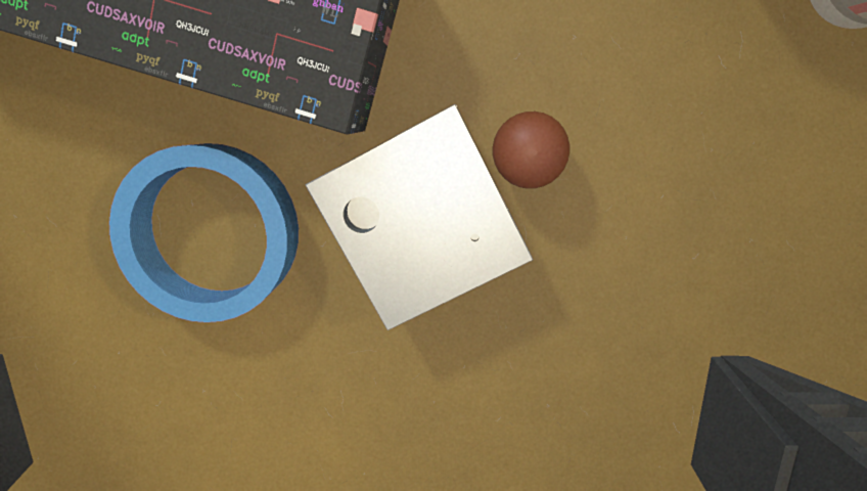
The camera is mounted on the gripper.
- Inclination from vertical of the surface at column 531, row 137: 67°
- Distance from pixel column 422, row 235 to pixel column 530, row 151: 0.068 m
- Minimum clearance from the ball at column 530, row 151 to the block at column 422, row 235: 0.004 m
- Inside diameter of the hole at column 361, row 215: 0.019 m
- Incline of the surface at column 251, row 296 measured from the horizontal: 0°
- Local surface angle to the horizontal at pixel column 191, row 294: 90°
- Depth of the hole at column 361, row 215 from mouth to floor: 0.012 m
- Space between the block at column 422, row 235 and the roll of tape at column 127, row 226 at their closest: 0.021 m
